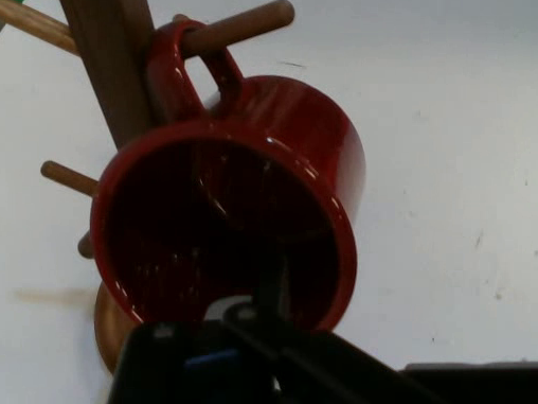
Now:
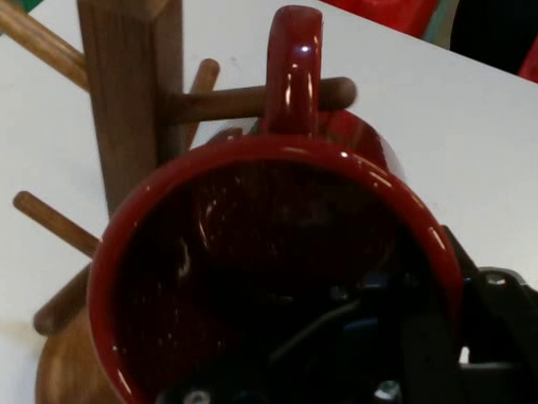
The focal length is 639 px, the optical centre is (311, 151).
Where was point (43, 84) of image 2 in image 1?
[39, 81]
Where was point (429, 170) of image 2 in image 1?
[407, 84]
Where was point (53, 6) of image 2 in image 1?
hidden
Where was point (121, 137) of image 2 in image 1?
[114, 88]
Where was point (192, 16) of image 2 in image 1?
out of view
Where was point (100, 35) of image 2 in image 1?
[76, 4]
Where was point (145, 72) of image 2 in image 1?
[119, 27]
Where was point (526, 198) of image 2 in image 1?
[501, 90]
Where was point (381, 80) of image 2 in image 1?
[348, 11]
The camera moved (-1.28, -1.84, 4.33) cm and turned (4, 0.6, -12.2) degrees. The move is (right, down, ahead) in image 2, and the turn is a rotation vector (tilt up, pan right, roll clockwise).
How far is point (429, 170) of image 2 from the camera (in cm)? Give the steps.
Match in image 1: (407, 84)
Lens distortion: small
Corrected for the turn = (407, 84) rotated by (-4, -0.6, 12.2) degrees = (407, 150)
Shift in x = 407 - 429 = -22 px
Pixels from centre = 407 - 311 = 96 px
Depth = (focal length * move right - pixels from centre * move ahead) / shift = (639 * (-1.28) - 96 * 4.33) / (-22) = (-817.92 - 415.68) / (-22) = -1233.6 / (-22) = 56.1 cm
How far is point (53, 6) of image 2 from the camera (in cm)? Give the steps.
Match in image 1: hidden, so can't triangulate
Depth ≈ 64.2 cm
